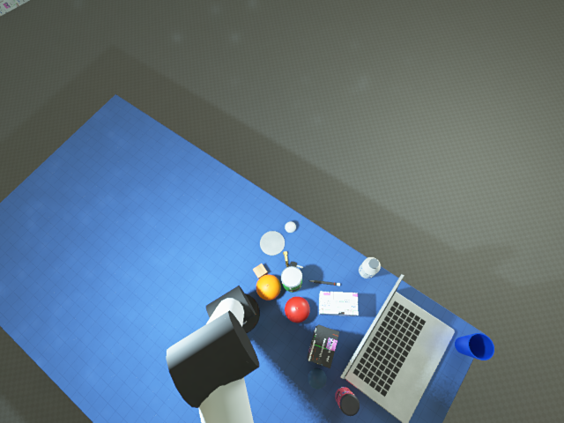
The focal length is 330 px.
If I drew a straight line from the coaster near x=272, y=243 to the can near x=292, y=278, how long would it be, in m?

It's about 0.20 m.

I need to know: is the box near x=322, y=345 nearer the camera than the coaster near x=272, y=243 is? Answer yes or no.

Yes

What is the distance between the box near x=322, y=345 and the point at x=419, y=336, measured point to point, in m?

Estimated: 0.35 m.

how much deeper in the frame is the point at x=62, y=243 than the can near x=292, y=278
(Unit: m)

Estimated 0.21 m.

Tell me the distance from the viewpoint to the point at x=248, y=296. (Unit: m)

Depth: 1.09 m.

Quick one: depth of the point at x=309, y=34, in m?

The camera is 2.45 m from the point at x=309, y=34.

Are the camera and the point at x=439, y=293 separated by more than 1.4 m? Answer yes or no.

Yes

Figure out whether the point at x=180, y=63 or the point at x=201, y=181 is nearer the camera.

Pretty sure it's the point at x=201, y=181.

